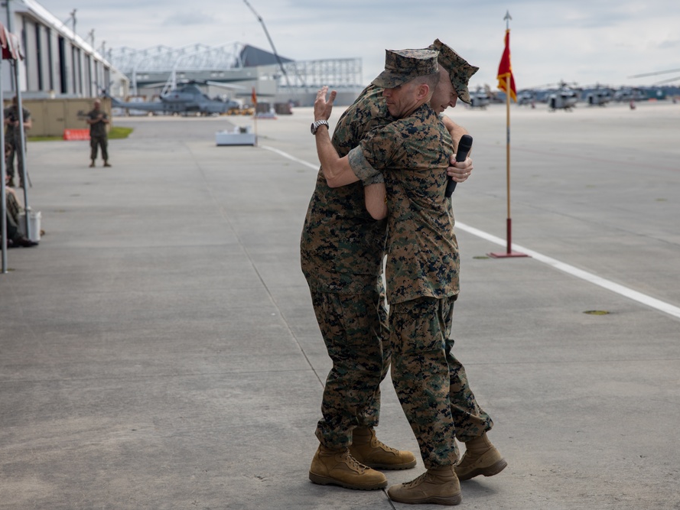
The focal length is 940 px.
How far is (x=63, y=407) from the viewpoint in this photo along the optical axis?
18.4 feet

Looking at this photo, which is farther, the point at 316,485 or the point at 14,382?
the point at 14,382

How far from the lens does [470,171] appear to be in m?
4.27

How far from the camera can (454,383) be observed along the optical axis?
423cm

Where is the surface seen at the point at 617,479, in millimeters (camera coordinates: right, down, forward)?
(1301, 1050, 4361)

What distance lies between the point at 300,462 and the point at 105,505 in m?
1.00

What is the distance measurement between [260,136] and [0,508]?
43.4 m

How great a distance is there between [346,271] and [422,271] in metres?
0.39

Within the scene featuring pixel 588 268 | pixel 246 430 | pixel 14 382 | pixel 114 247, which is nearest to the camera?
pixel 246 430

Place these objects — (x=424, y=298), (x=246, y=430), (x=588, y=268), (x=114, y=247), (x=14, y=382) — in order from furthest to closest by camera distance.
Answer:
(x=114, y=247) > (x=588, y=268) > (x=14, y=382) > (x=246, y=430) > (x=424, y=298)

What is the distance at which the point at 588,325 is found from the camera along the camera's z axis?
7.60 metres

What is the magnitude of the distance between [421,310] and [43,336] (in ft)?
14.3

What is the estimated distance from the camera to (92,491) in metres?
4.31

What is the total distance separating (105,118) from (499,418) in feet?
76.6

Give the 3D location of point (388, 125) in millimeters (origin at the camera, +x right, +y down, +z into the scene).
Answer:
(204, -551, 3962)

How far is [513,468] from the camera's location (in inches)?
180

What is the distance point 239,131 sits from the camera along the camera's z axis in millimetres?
39267

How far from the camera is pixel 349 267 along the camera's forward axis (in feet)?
13.8

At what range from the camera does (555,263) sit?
1058 centimetres

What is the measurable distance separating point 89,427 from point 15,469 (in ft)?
2.18

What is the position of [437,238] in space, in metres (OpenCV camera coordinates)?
(0.42, -0.07, 4.04)

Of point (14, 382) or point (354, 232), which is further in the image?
point (14, 382)
